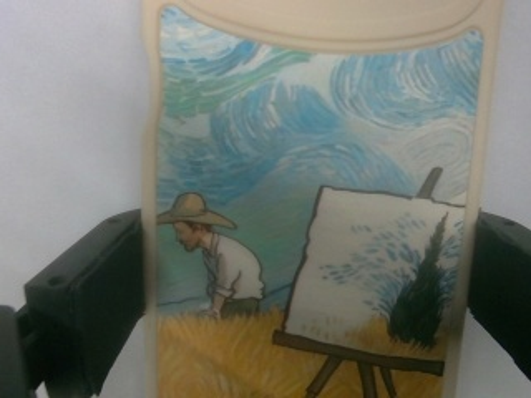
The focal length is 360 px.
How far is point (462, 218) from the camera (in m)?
0.076
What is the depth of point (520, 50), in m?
0.094
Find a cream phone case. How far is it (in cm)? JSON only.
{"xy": [314, 143], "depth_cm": 7.1}
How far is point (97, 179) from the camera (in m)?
0.103
